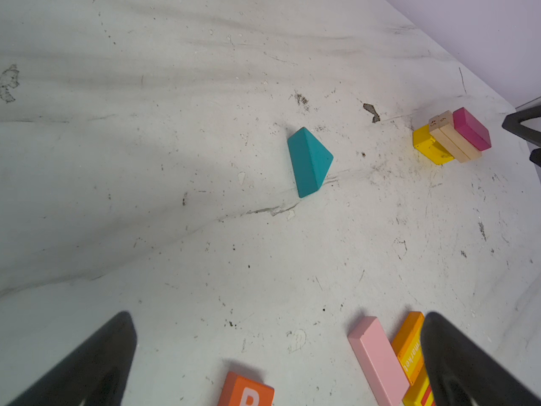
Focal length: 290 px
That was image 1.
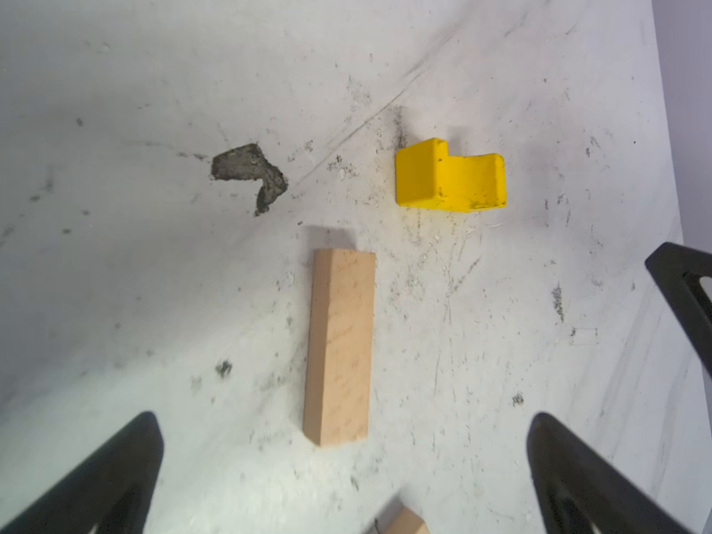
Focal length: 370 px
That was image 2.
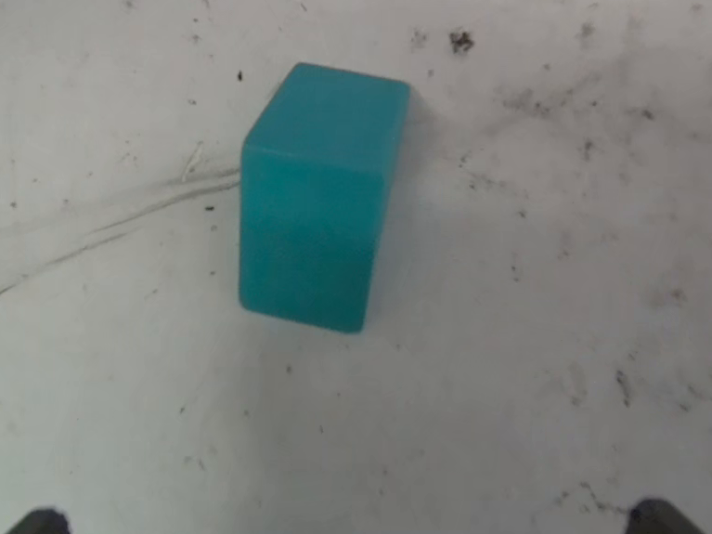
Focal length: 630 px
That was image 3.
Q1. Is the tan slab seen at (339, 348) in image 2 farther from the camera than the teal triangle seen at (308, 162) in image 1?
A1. No.

